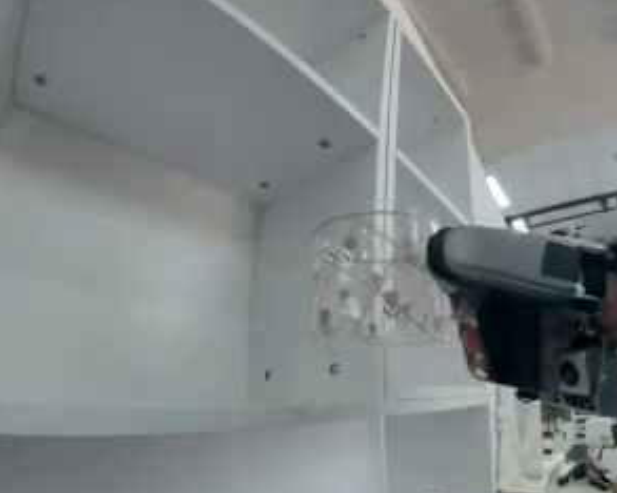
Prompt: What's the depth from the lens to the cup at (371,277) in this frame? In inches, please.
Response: ~6.7 inches

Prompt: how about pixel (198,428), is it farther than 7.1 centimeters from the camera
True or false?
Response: true

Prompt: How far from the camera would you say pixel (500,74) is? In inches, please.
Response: ~154.8 inches

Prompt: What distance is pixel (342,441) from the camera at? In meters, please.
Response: ~0.513 meters

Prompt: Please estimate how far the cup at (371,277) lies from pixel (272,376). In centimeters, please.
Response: ~28.8 centimeters

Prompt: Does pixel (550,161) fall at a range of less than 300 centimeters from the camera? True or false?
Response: false

